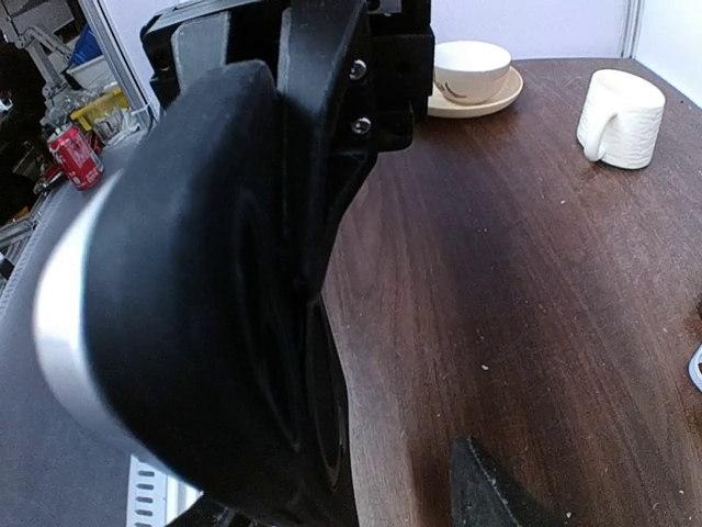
the spot at pixel [539, 290] camera depth	0.276 m
camera depth of the spot at pixel [502, 159]	0.384 m
range to the spot at pixel [421, 35]	0.106 m
depth order the spot at pixel [80, 52] vs the spot at pixel [568, 404] - farther	the spot at pixel [80, 52]
the spot at pixel [502, 159] / the spot at pixel [421, 35] distance	0.314 m
camera-to-spot at pixel [411, 440] distance	0.224 m
measured depth of the spot at pixel [93, 444]	0.245 m
